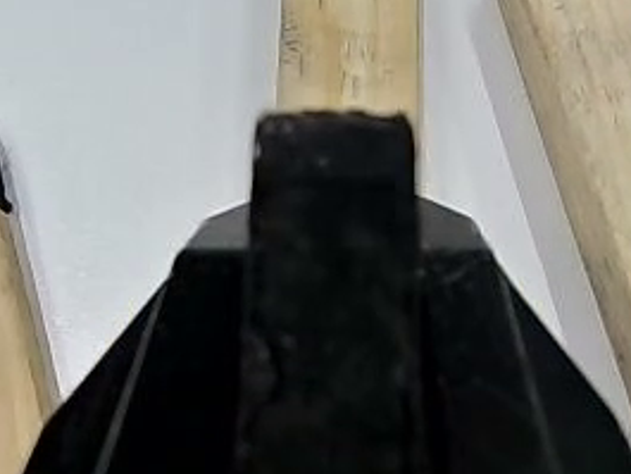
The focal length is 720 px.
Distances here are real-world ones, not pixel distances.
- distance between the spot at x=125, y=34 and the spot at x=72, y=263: 0.058 meters.
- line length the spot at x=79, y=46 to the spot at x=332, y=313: 0.142 meters.
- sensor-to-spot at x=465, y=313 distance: 0.070 meters.
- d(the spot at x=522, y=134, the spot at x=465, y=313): 0.123 meters.
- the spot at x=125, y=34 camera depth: 0.181 meters.
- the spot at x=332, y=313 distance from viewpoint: 0.063 meters.
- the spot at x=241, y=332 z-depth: 0.069 meters.
